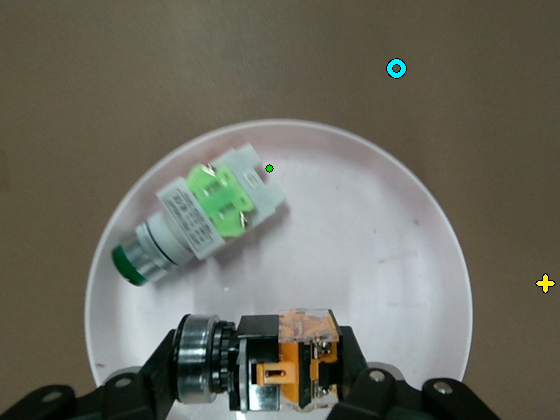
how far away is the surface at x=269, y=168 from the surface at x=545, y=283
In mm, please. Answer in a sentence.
In the real scene, the surface at x=545, y=283 and the surface at x=269, y=168 are separated by 159 mm, point to point.

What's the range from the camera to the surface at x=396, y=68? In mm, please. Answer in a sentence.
The estimated depth of the surface at x=396, y=68 from the camera is 186 mm.

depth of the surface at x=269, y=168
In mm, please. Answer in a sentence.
The surface at x=269, y=168 is at a depth of 178 mm.

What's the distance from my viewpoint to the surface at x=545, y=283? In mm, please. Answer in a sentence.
Measured from the camera, the surface at x=545, y=283 is 179 mm away.

